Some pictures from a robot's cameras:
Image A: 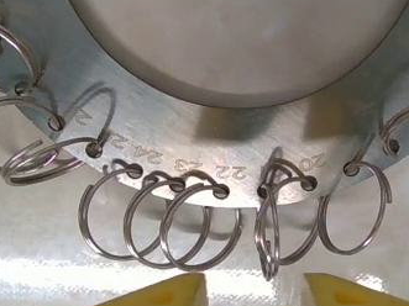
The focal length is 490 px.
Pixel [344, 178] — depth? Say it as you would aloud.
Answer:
thirteen centimetres
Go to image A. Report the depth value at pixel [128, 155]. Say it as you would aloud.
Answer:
thirteen centimetres
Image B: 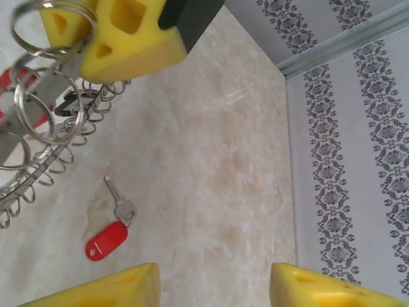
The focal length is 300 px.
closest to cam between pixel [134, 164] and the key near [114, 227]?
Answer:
the key near [114, 227]
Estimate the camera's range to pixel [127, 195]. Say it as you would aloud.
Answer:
thirty-two centimetres
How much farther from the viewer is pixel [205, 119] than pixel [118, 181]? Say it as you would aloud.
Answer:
fifteen centimetres
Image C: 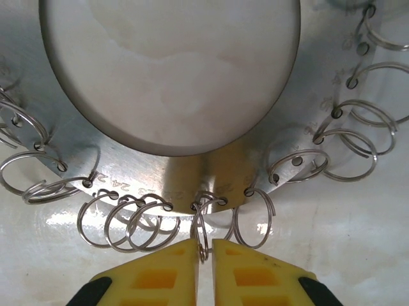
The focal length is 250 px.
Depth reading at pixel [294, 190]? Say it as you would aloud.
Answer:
eleven centimetres
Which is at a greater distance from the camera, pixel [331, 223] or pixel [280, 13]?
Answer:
pixel [331, 223]
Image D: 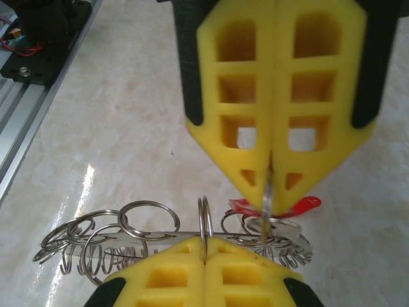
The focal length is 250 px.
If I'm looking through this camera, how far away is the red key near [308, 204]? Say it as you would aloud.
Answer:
thirty centimetres
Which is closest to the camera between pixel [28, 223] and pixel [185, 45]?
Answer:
pixel [185, 45]
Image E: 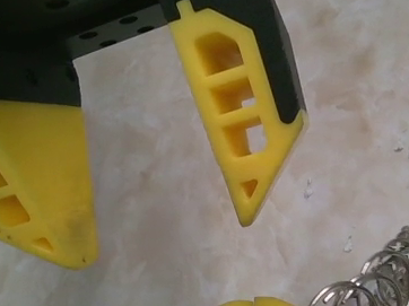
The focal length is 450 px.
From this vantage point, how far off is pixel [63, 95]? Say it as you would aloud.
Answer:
seventeen centimetres
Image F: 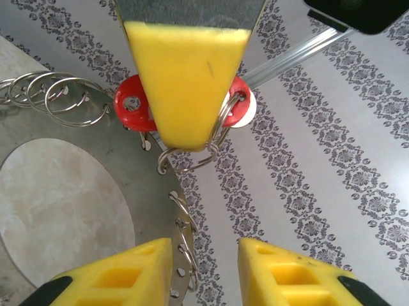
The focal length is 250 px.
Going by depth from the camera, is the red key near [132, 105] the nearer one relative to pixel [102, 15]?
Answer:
yes
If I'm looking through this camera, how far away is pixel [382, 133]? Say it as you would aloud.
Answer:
fifty-five centimetres
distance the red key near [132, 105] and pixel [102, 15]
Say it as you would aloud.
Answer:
fifty-seven centimetres
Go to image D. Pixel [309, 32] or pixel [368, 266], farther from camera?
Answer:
pixel [368, 266]
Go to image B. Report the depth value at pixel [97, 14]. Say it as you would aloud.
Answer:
nine centimetres
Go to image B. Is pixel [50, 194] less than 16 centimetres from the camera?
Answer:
no
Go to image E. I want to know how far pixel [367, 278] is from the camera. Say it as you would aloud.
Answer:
twenty-seven centimetres
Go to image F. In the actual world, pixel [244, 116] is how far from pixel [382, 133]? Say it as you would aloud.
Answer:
fifty-nine centimetres
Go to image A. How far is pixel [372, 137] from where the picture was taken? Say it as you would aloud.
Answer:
twelve centimetres
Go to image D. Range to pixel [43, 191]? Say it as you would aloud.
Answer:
twenty-eight centimetres
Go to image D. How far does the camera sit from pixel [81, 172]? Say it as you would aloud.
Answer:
thirty centimetres
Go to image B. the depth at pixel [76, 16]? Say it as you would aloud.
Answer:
ten centimetres
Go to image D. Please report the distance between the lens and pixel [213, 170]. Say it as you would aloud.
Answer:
thirty-two centimetres
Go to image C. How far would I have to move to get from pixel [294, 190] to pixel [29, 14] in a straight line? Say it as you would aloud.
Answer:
twelve centimetres
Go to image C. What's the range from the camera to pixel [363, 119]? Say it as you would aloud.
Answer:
ten centimetres
